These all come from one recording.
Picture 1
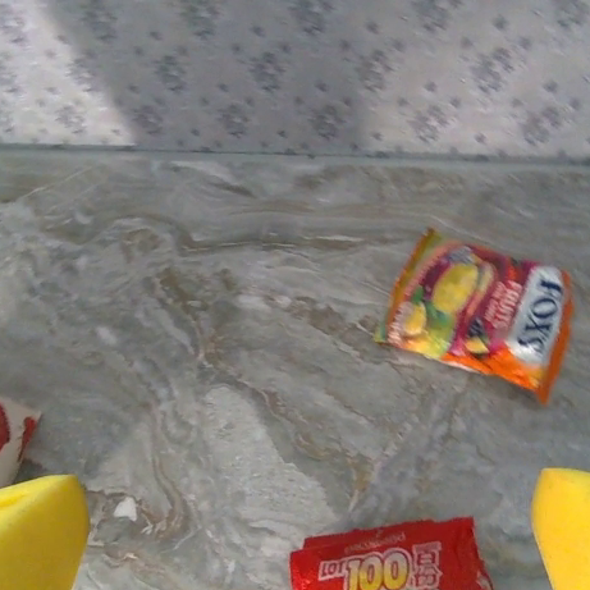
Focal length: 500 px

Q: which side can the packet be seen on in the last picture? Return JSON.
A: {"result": "right"}
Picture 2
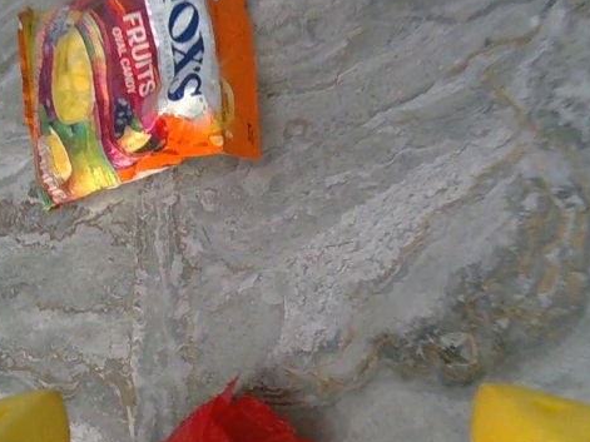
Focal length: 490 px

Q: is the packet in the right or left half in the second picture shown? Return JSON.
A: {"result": "left"}
